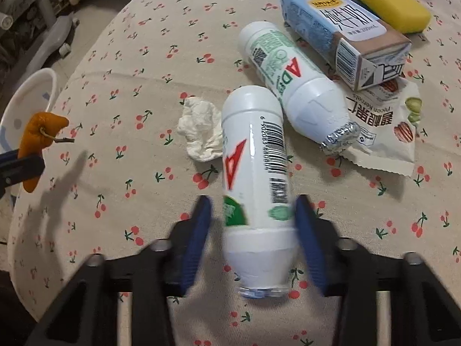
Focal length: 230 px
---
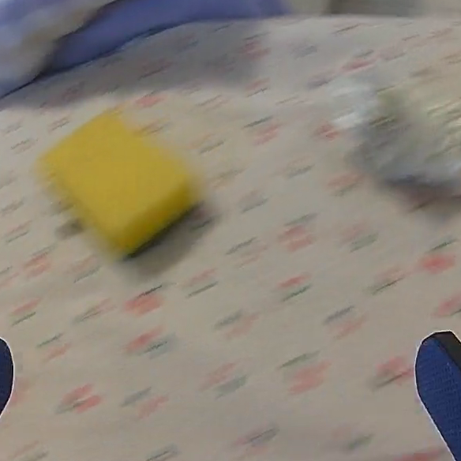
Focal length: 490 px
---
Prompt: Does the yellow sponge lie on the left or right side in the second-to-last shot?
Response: Right.

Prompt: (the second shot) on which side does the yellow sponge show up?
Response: Left.

